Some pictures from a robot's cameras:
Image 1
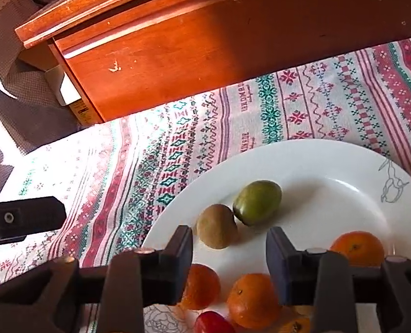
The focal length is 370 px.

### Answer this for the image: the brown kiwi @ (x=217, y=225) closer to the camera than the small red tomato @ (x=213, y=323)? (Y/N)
N.

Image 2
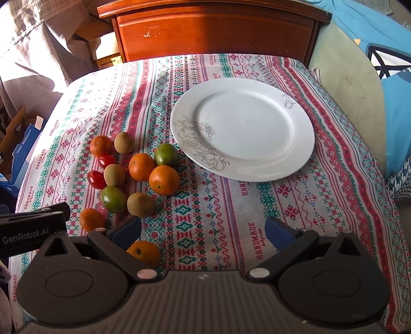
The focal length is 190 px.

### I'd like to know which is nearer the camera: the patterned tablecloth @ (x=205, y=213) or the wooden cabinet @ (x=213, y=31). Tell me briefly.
The patterned tablecloth is in front.

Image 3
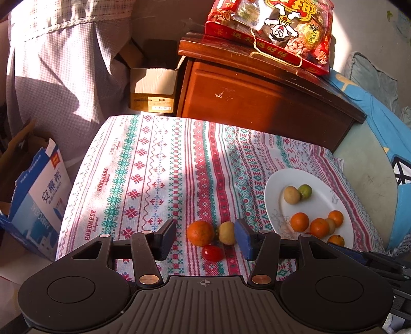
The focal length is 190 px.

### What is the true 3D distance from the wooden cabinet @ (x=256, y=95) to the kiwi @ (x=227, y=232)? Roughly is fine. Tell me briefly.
The distance is about 11 in.

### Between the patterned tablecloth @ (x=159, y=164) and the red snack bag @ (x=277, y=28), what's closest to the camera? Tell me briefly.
The patterned tablecloth sits closer.

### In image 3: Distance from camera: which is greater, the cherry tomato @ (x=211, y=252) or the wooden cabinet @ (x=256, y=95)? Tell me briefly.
My answer is the wooden cabinet.

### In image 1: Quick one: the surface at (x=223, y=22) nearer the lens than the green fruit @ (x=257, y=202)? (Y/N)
N.

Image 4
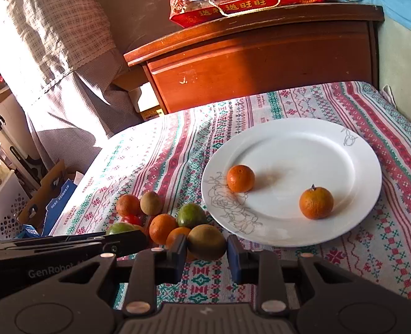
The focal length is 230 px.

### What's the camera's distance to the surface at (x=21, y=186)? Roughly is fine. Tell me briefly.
24 in or so.

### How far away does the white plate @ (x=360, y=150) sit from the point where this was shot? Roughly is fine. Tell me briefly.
Somewhere near 9 in.

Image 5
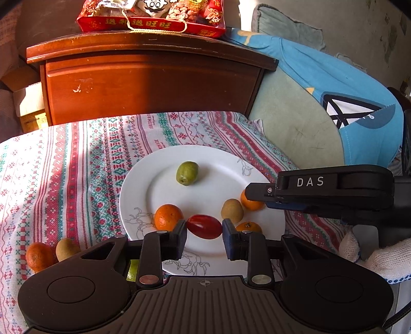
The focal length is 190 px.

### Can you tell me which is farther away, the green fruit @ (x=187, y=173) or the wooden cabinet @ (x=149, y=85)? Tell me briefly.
The wooden cabinet is farther.

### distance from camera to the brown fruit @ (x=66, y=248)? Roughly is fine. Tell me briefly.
Maybe 5 in.

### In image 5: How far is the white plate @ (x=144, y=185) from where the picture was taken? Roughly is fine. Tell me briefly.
The camera is 9 in from the white plate @ (x=144, y=185).

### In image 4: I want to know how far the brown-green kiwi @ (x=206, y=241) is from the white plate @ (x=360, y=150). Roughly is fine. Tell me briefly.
My estimate is 8 in.

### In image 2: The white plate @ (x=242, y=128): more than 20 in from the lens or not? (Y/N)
N.

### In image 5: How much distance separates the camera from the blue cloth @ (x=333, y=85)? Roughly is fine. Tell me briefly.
Roughly 10 in.

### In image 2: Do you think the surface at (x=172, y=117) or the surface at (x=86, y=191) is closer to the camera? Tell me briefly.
The surface at (x=86, y=191).

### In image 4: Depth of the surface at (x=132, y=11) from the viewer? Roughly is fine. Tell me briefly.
27 in, roughly.

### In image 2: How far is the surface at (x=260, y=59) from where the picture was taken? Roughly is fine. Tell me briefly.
14 in from the camera.

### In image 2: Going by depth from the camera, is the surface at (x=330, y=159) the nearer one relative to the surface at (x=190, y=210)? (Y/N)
N.

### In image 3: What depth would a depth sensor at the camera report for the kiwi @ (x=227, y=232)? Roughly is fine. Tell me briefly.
The depth is 9 in.

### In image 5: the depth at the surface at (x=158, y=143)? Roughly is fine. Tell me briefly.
Somewhere near 12 in.

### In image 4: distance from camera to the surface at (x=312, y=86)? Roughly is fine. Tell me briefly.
15 in, roughly.

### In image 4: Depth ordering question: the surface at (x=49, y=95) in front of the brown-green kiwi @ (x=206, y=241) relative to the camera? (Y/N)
N.

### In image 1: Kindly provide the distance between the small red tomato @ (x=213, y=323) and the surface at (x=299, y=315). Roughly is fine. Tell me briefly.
Roughly 2 in in a straight line.

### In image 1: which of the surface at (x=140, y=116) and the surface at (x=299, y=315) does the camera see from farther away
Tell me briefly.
Probably the surface at (x=140, y=116).

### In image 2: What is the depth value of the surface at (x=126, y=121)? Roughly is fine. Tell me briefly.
I'd say 11 in.

